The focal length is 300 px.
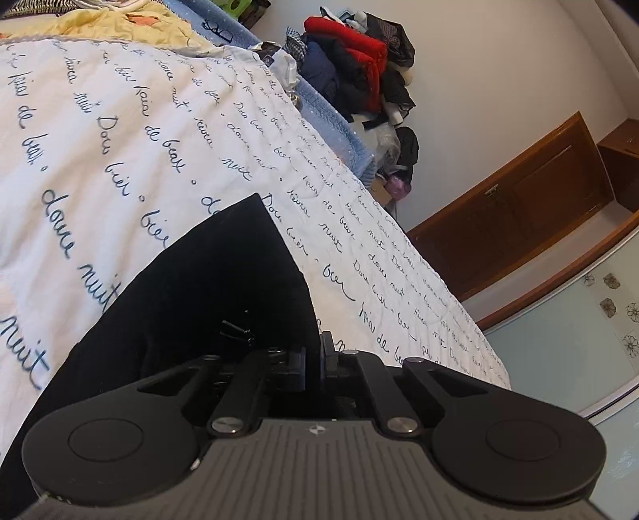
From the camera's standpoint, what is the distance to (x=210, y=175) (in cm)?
26.9

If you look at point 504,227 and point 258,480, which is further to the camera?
point 504,227

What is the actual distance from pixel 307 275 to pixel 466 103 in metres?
2.232

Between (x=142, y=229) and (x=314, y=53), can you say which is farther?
(x=314, y=53)

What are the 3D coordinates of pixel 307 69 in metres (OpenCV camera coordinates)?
(-0.046, -1.033, 1.281)

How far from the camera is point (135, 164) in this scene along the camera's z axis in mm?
204

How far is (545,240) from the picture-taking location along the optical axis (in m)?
2.028

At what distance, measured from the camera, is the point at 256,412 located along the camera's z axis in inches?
2.62

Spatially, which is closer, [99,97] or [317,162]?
[99,97]

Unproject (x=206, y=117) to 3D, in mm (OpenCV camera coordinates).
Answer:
(-131, -183, 306)

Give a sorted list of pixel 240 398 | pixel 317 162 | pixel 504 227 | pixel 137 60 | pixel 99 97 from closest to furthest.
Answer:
1. pixel 240 398
2. pixel 99 97
3. pixel 137 60
4. pixel 317 162
5. pixel 504 227

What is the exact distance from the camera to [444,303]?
1.950 feet

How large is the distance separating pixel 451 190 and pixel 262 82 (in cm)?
204.6

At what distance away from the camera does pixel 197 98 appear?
308 millimetres

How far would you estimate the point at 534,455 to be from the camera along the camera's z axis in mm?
41

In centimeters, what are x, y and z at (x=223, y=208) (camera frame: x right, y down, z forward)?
(-8.6, -5.7, 26.1)

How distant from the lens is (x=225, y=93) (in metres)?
0.369

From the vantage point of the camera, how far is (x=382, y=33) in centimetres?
130.7

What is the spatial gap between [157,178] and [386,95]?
1.721 metres

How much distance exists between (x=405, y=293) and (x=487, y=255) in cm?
224.8

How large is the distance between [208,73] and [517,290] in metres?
2.556

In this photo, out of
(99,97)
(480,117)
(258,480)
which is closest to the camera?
(258,480)

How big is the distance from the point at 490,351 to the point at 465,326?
17.0 cm
